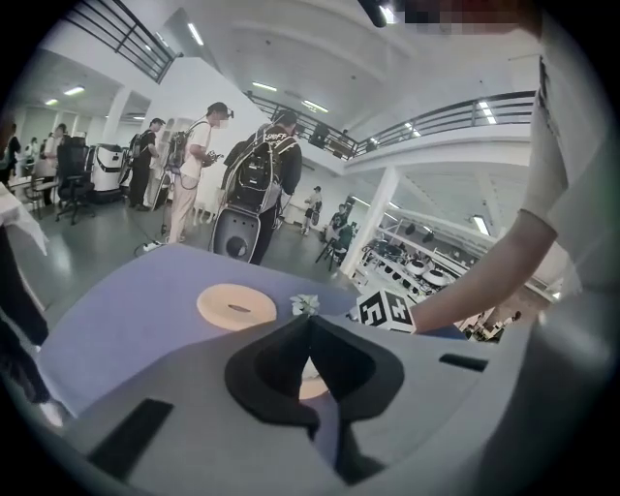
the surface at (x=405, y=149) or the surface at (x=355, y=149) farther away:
The surface at (x=355, y=149).
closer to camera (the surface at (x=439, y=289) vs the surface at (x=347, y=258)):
The surface at (x=439, y=289).
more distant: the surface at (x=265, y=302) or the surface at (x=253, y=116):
The surface at (x=253, y=116).
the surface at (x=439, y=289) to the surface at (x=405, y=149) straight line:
2.33 m.
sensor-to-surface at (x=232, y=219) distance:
0.97 m.
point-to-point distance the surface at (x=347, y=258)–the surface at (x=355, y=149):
4.03 m.
